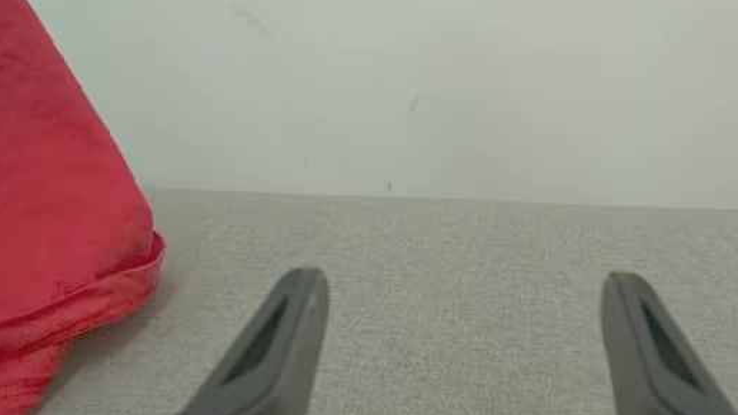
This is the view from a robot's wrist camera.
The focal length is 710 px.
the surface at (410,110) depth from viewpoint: 71.9 cm
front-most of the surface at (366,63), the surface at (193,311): The surface at (193,311)
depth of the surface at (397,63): 70.0 cm
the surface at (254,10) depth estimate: 70.1 cm
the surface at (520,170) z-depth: 72.7 cm
